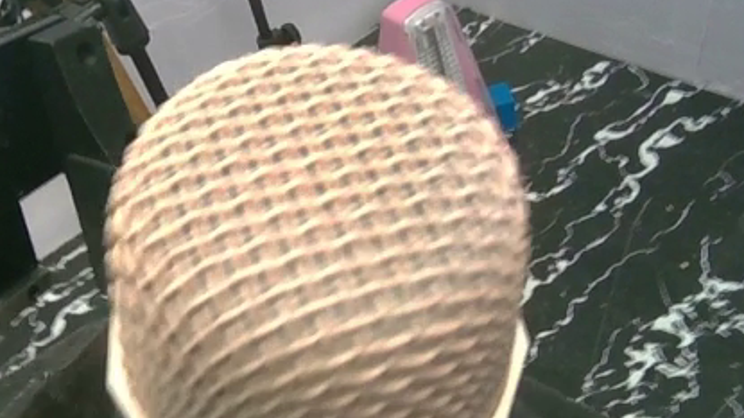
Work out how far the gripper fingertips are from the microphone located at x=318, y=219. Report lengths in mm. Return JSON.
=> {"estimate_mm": 87}
